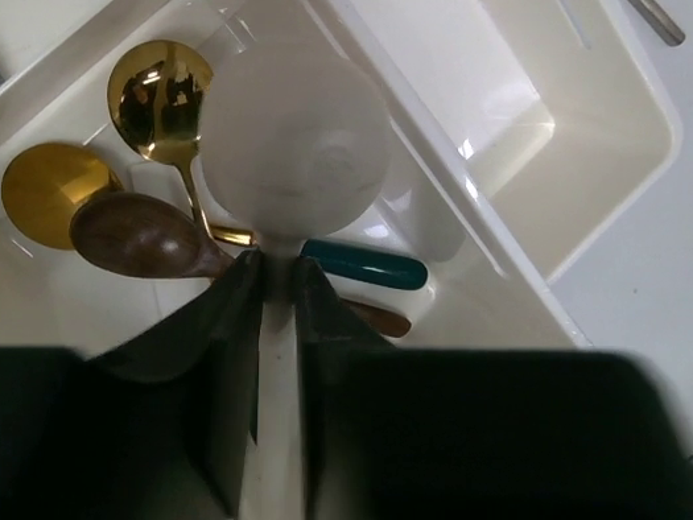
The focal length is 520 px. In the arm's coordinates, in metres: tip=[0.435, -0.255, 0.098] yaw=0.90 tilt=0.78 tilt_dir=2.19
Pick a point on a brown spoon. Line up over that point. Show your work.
Brown spoon: pixel (145, 235)
Spot straight below the gripper: (275, 266)
Error right in the picture ≈ -0.037 m
Error up in the picture ≈ 0.001 m
Picture right, in the arm's axes = (cos(yaw), sin(yaw)) = (cos(0.90), sin(0.90)) = (0.622, 0.783)
Picture up, in the arm's axes = (-sin(yaw), cos(yaw)) = (-0.783, 0.622)
Move = error right × picture right + error up × picture up = -0.037 × (0.622, 0.783) + 0.001 × (-0.783, 0.622) = (-0.024, -0.028) m
Goal = tip + move = (0.435, -0.255) + (-0.024, -0.028) = (0.411, -0.283) m
Distance to move = √((-0.024)² + (-0.028)²) = 0.037 m
Lined up before the move (within 0.02 m)? 0.037 ≥ 0.02, so no
